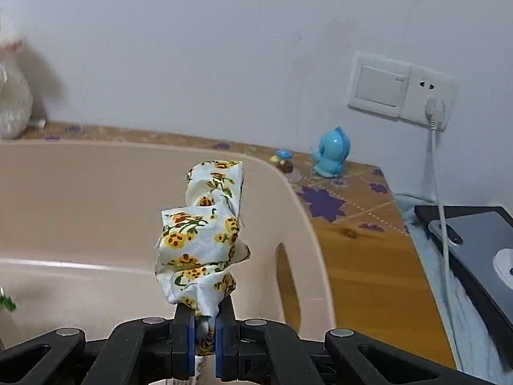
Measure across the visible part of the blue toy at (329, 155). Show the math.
Physical size ≈ 7.4 cm
Edge pixels: (322, 176), (340, 127)
Apparent size = sqrt((340 - 322)^2 + (176 - 127)^2) = 52 px
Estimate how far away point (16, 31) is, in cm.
49.5
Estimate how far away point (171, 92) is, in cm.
59.5
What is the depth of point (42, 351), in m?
0.082
